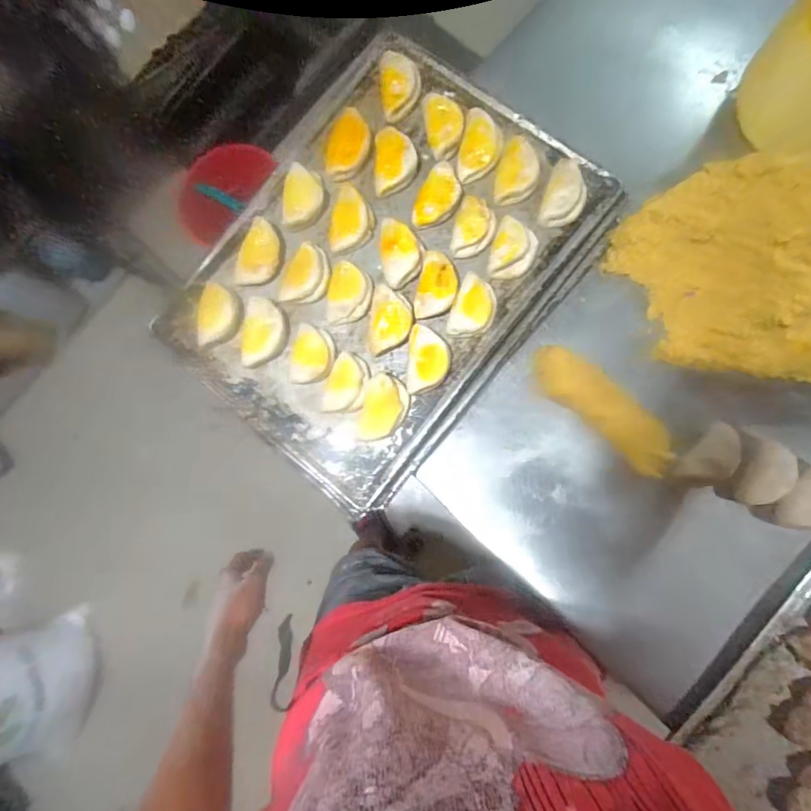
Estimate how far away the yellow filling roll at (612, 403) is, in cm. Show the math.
Edges: (535, 352), (672, 465)
True size ≈ 19.2 cm
Size in pixels = √((672 - 535)² + (465 - 352)²) = 178 px
Focal length ≈ 470 px
Depth = focal length × true size / size in pixels = 470 × 19.2 / 178 = 50.7 cm
